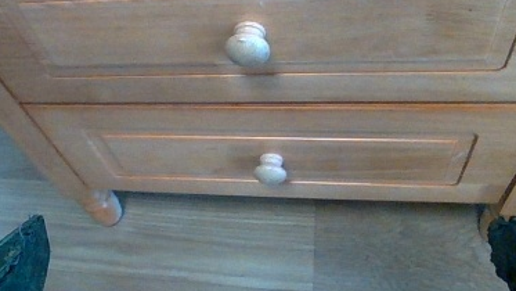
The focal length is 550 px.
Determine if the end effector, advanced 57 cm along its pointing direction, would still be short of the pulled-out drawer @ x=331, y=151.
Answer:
No
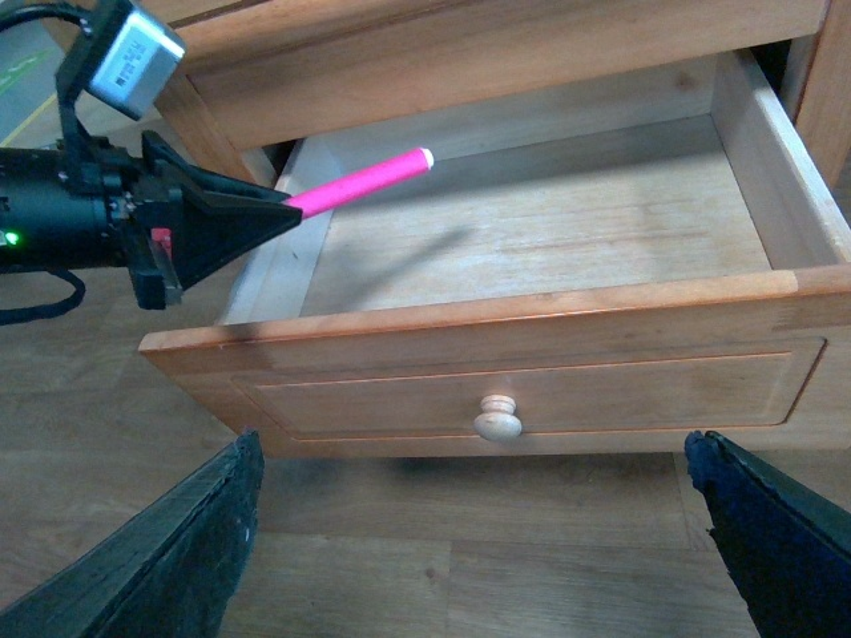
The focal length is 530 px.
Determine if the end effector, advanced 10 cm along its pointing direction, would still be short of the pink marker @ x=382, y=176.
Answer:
Yes
